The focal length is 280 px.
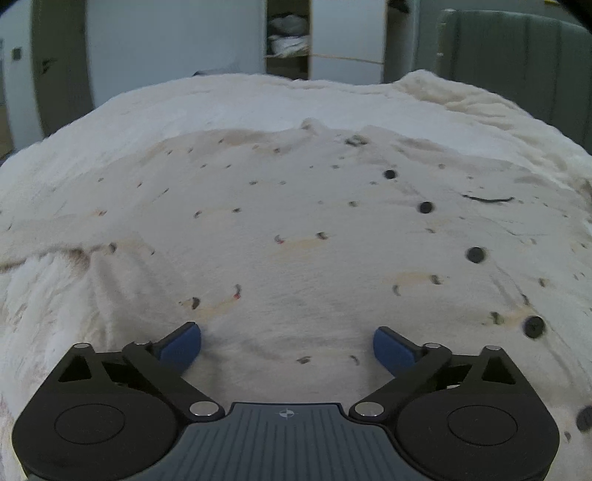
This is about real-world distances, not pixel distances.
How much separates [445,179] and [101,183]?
0.418 metres

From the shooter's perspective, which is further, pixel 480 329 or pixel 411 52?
pixel 411 52

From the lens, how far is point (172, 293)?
15.0 cm

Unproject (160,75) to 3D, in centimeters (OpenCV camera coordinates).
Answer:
(-107.4, -159.2, 178.0)

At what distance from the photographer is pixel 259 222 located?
20.4cm

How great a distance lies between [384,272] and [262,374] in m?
0.097

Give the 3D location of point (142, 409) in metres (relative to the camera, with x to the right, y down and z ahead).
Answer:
(-0.035, 0.036, 0.055)

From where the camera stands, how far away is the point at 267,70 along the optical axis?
5.608 feet

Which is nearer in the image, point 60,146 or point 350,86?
point 60,146

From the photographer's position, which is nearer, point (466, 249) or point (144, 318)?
point (144, 318)

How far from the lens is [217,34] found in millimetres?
1605

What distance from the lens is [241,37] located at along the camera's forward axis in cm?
163.3

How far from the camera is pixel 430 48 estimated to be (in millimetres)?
1257

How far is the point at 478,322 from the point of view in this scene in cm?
13.0

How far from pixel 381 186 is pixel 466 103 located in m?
0.968

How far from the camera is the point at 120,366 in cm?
7.5

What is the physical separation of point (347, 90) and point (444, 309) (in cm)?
119.1

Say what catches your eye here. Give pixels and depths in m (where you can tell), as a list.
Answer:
- cardigan [296, 236]: 0.191 m
- fluffy blanket [258, 96]
